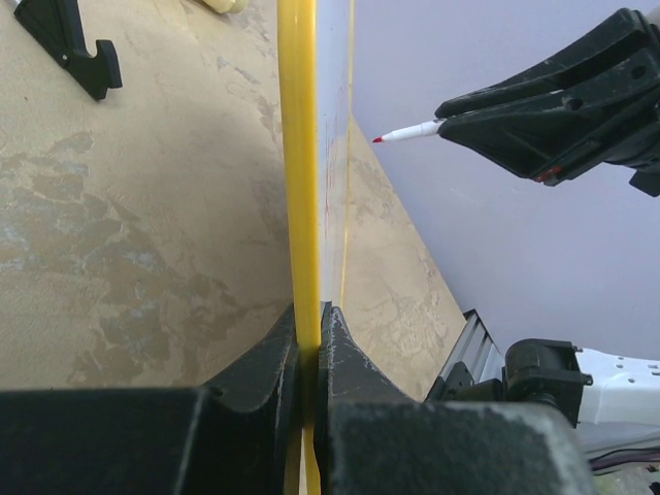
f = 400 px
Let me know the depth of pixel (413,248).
0.664 meters.

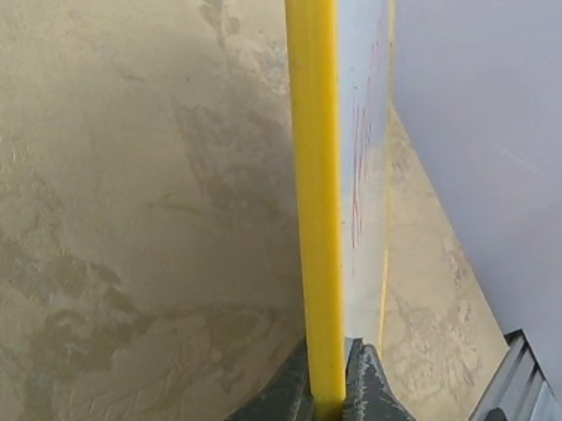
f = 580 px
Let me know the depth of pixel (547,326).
0.666 meters.

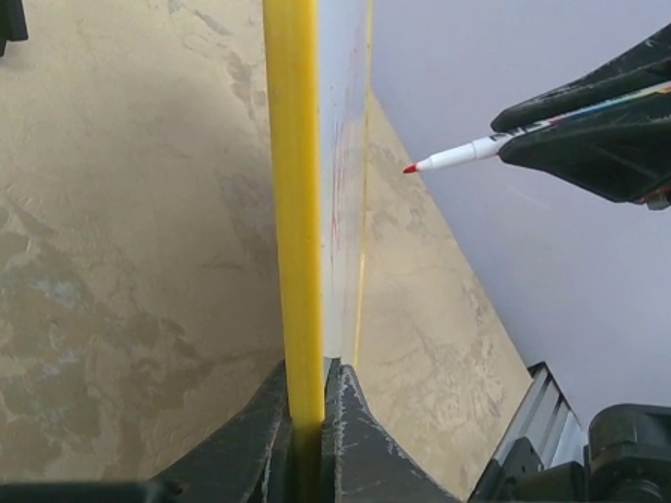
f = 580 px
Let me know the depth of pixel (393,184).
0.648 meters.

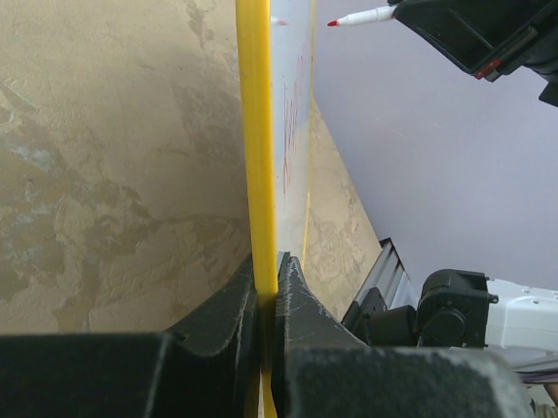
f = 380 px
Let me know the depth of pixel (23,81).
0.225 meters.

